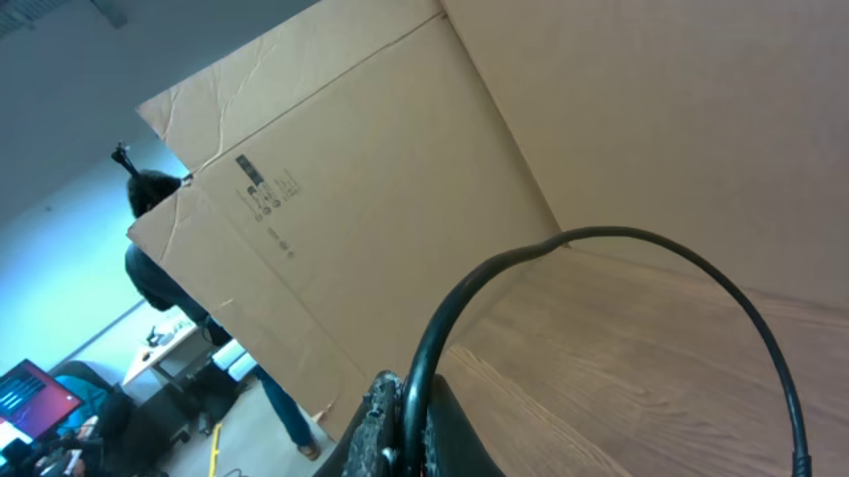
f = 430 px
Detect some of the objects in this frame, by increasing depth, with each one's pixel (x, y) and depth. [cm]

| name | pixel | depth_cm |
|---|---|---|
| cardboard box | [718, 129] | 59.3 |
| cardboard box | [350, 163] | 94.6 |
| computer monitor | [32, 403] | 217.2 |
| black office chair | [131, 444] | 317.3 |
| white desk | [146, 358] | 344.9 |

